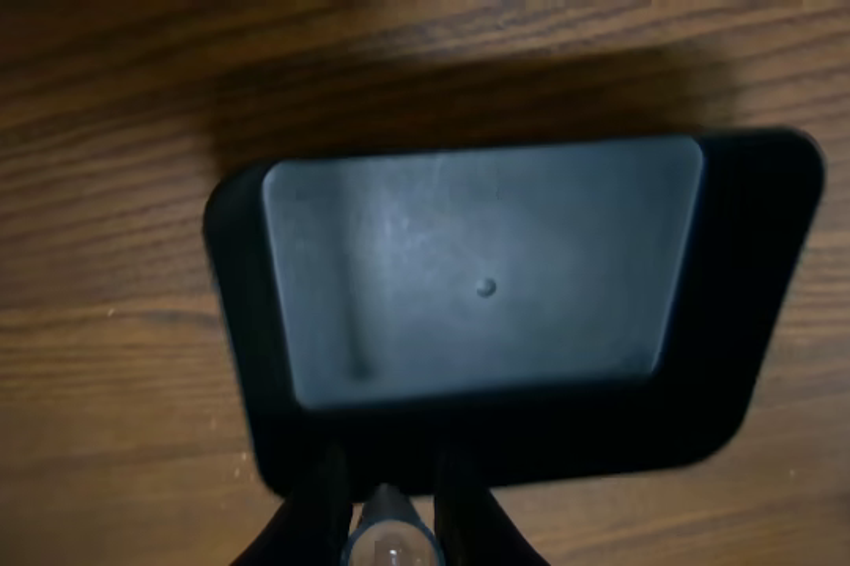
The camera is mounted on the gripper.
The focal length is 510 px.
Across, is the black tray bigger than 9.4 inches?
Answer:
nope
